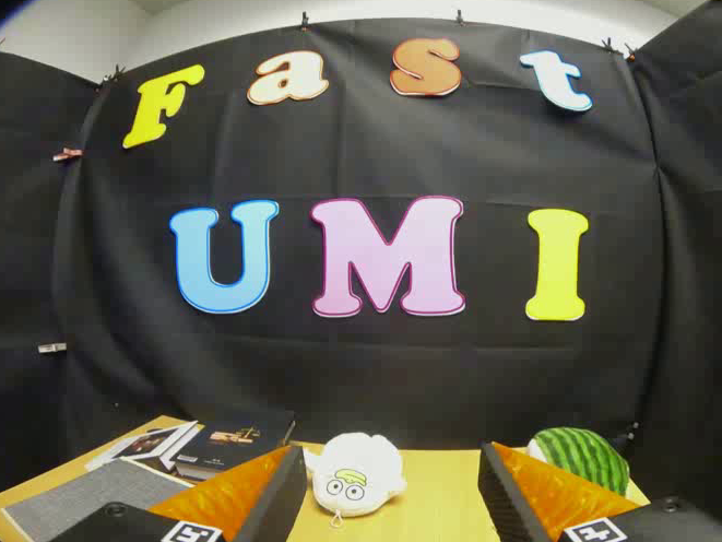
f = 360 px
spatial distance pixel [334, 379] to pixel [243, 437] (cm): 32.8
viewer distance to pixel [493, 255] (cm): 80.1
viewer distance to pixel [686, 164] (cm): 63.5
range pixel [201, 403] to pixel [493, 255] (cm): 91.0
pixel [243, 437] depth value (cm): 55.1
